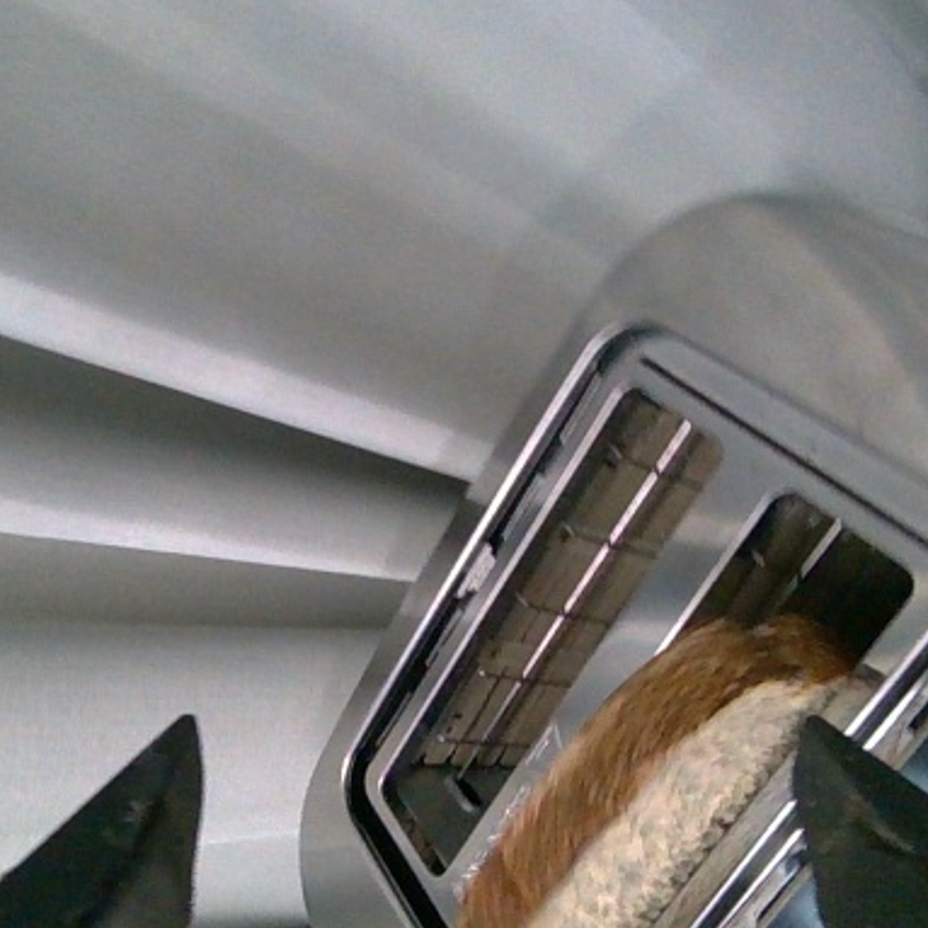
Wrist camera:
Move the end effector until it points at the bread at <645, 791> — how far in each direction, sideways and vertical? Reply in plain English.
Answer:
Just 4.5 cm right and 8.6 cm down.
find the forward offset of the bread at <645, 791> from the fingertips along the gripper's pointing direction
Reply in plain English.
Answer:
Estimated 7.8 cm.
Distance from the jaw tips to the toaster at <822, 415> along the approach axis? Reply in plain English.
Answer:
About 11.2 cm, forward only.
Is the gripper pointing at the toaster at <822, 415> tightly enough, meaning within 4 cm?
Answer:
no
